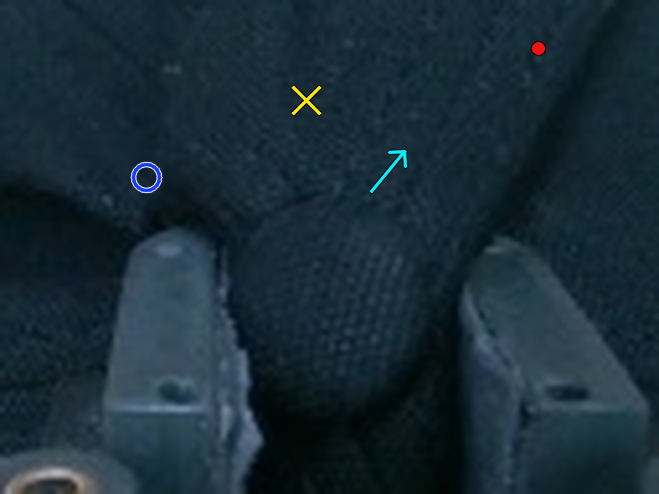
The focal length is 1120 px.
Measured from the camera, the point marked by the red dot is 4.4 inches away.
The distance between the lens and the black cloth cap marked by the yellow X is 4.1 inches.
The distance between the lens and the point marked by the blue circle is 4.2 inches.
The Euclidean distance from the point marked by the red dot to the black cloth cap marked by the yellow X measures 0.9 inches.
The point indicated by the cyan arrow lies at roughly 4.0 inches from the camera.
